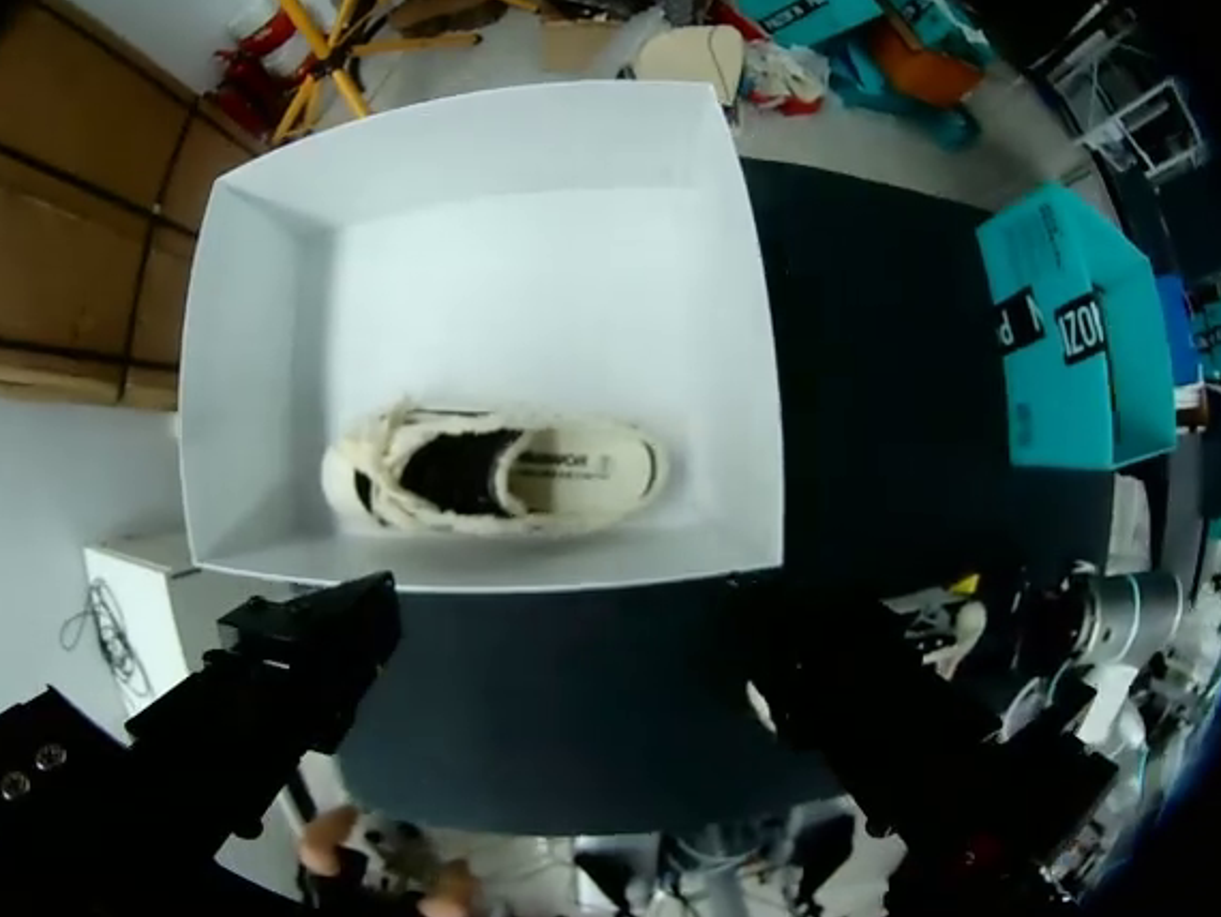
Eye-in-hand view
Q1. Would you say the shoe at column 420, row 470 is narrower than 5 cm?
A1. No

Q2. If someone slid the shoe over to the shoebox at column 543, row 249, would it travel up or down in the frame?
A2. Up

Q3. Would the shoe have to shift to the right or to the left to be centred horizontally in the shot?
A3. Right

